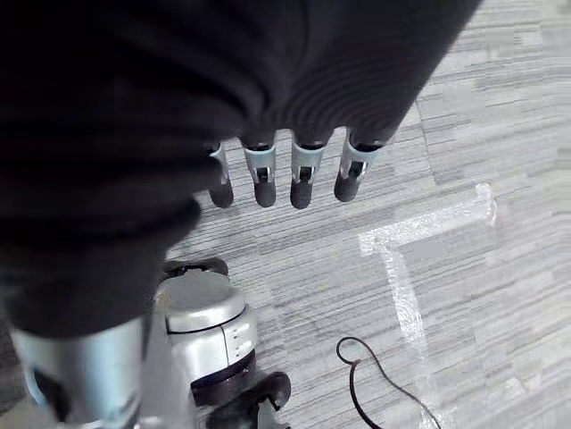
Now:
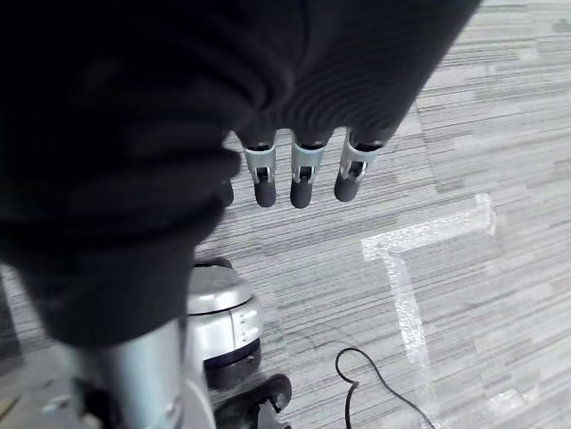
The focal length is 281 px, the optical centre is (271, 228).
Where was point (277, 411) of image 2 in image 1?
[276, 409]
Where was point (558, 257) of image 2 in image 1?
[559, 246]
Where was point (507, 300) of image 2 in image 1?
[507, 291]
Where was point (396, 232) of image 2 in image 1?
[394, 226]
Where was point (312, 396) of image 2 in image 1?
[312, 392]
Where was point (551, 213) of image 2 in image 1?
[553, 201]
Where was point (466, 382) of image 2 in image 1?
[465, 374]
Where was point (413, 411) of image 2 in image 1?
[413, 403]
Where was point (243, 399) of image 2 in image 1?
[242, 398]
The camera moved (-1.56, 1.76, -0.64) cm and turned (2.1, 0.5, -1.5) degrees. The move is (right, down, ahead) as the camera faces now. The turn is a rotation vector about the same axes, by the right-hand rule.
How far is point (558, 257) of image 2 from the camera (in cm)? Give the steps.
Match in image 1: (559, 246)
Lens distortion: small
Without the rotation = (559, 246) rotated by (-2.1, -0.5, 1.5) degrees = (554, 264)
Parallax in y = 264 − 257 = 7 px, too small to triangulate
Depth by eye ≈ 77.8 cm
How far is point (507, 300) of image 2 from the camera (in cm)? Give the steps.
Match in image 1: (507, 291)
Lens distortion: small
Without the rotation = (507, 291) rotated by (-2.1, -0.5, 1.5) degrees = (503, 308)
Parallax in y = 308 − 300 = 8 px, too small to triangulate
Depth by eye ≈ 73.4 cm
